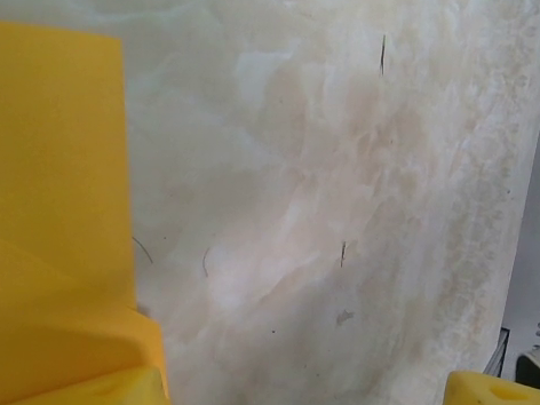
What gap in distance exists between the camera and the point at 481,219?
0.34 m

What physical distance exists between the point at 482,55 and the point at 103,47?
24.3cm

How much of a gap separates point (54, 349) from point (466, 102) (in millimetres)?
242

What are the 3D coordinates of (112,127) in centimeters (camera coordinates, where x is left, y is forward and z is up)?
(2.8, 8.3, 1.3)

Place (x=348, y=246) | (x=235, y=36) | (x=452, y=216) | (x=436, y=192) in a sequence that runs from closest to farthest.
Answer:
(x=235, y=36) < (x=348, y=246) < (x=436, y=192) < (x=452, y=216)

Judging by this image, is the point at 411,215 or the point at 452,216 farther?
the point at 452,216

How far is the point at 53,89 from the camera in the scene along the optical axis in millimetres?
74

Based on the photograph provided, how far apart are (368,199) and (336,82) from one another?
0.05 m

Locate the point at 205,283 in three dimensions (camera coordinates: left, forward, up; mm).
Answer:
(16, 110, -20)

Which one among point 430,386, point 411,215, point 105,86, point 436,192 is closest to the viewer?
point 105,86

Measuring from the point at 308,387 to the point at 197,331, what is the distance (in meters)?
0.07

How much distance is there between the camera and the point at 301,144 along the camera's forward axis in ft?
0.43

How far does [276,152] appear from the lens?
0.12 metres

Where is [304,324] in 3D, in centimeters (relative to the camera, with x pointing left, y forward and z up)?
(-1.2, 15.2, -4.2)

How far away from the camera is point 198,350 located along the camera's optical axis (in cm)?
11.3

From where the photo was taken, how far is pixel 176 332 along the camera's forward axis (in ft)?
0.35

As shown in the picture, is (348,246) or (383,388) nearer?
(348,246)

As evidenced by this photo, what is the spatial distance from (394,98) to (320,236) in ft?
0.21

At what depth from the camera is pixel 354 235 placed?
169mm

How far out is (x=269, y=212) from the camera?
12.6 cm

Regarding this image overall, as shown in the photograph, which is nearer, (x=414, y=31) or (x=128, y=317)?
(x=128, y=317)

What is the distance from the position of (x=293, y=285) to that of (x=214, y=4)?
8.3cm

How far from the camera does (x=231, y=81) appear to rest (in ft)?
0.35
